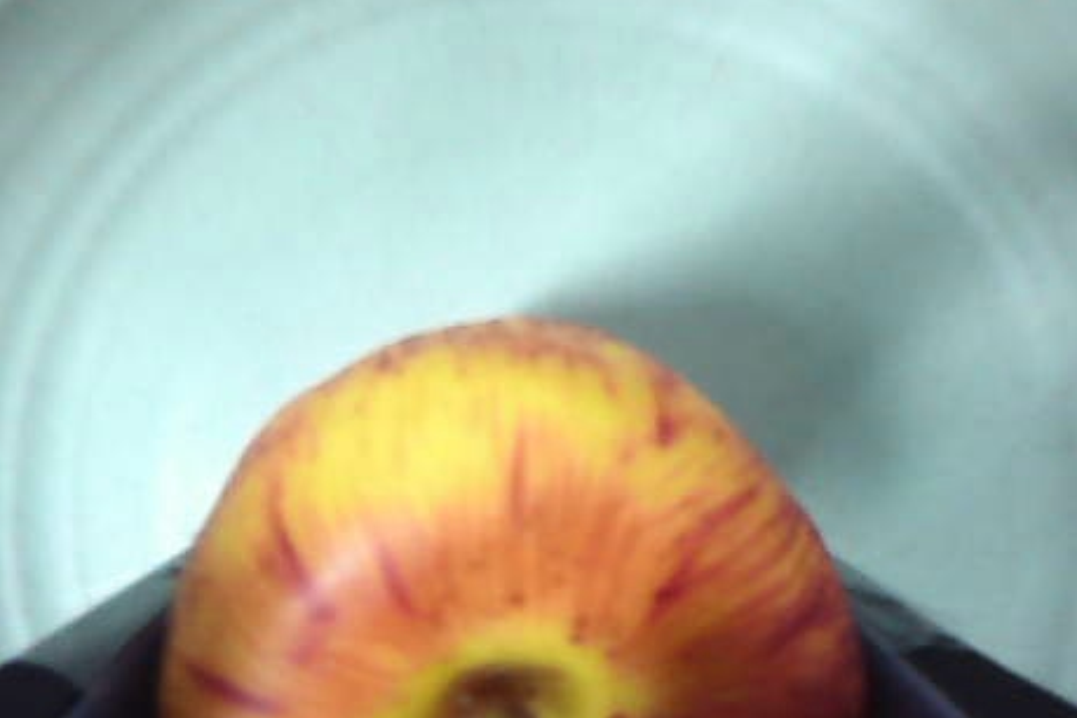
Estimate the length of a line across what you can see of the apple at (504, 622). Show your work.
True span ≈ 6.0 cm
Edges: (172, 622), (850, 622)
Span in the image = 850 - 172 = 678 px
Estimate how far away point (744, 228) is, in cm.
14.9
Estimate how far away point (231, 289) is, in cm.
15.3
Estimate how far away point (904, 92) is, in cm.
14.3
